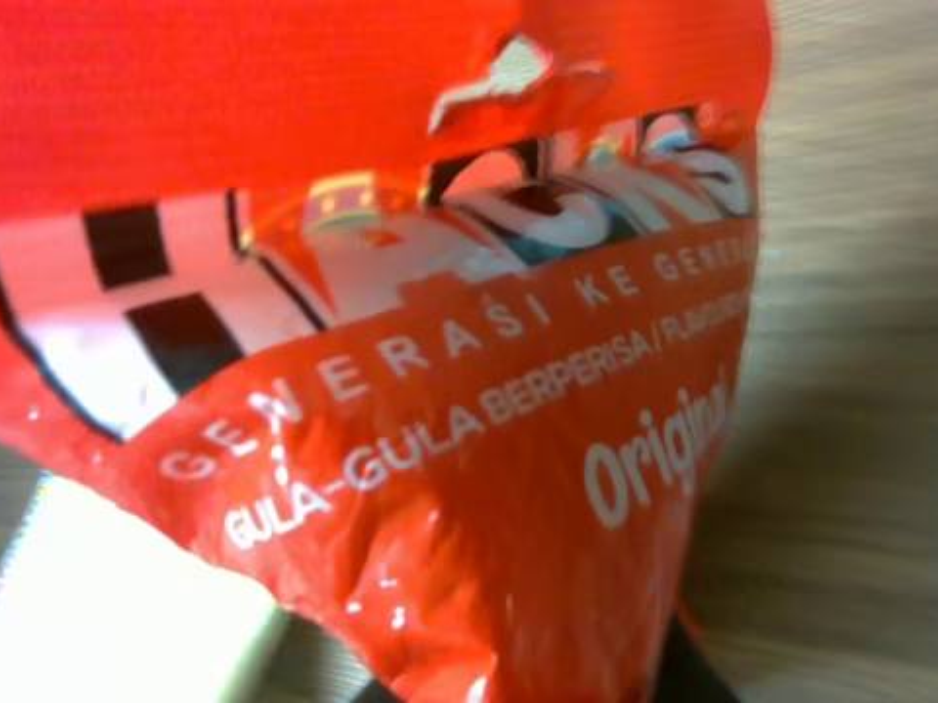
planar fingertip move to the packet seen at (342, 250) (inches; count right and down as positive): [-1, -2]
